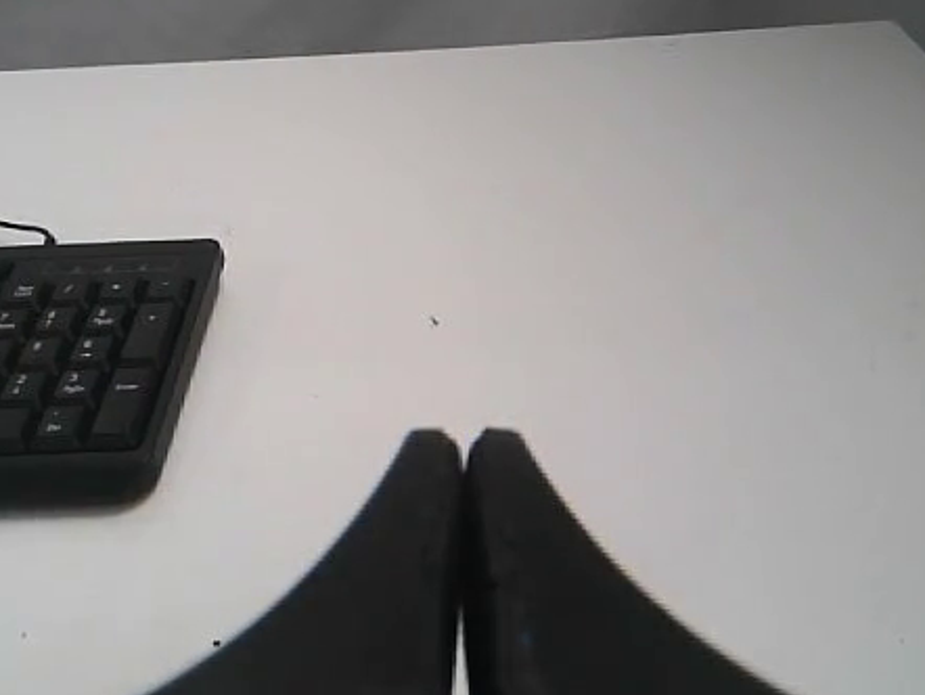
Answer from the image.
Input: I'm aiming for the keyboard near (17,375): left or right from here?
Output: left
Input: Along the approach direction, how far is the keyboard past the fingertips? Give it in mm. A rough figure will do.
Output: roughly 248 mm
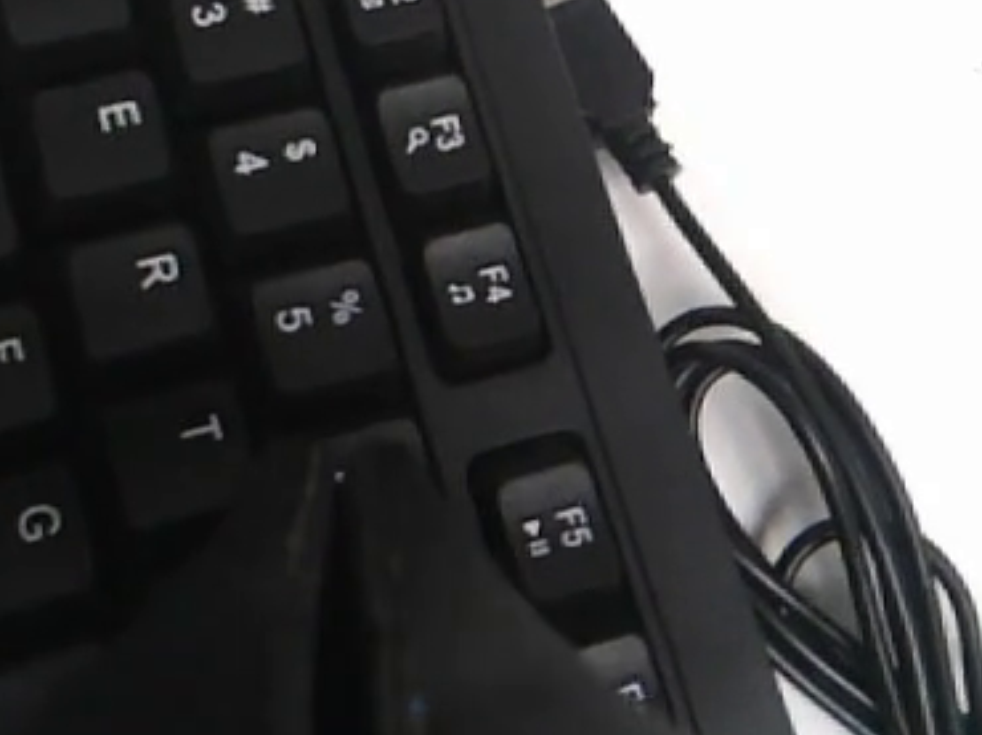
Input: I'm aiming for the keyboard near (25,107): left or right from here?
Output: left
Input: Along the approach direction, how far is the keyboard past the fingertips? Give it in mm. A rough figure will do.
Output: roughly 48 mm
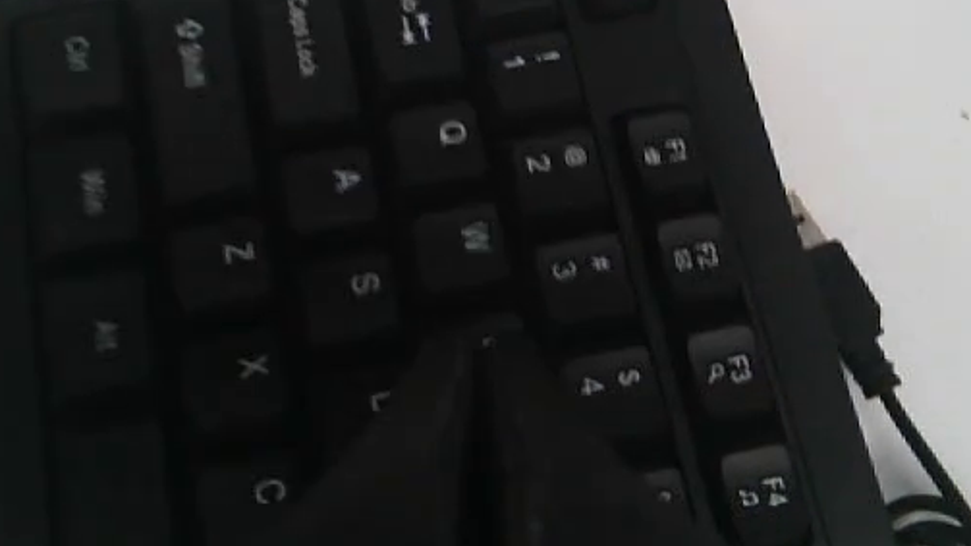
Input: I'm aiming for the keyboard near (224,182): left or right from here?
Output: left
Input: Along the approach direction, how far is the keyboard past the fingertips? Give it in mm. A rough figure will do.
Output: roughly 45 mm
